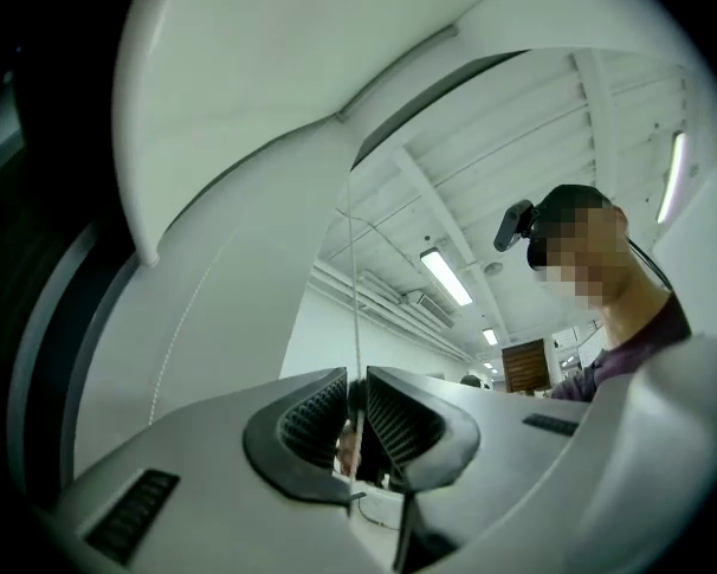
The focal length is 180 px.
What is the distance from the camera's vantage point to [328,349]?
201.9cm

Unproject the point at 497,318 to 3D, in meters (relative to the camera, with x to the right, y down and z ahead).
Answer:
(2.475, 0.589, 2.686)

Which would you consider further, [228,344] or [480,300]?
[480,300]

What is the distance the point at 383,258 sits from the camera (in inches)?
80.01

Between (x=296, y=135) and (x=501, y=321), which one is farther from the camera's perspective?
(x=501, y=321)

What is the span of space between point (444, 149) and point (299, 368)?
2.37 metres

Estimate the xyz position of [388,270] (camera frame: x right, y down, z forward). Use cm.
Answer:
(37.4, -20.5, 218.3)

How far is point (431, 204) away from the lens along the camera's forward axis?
1299 mm

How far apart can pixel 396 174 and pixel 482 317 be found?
2.88 meters

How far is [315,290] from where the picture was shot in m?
2.16

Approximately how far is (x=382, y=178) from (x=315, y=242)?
1.27m

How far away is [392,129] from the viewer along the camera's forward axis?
876 mm

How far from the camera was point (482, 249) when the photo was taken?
1738mm

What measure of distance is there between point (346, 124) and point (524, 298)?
3.41 meters

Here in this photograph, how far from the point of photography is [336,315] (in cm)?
224.2

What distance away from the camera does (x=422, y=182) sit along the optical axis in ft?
3.80

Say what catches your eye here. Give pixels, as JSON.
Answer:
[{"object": "chain", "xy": [355, 311]}]

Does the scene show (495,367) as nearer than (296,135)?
No
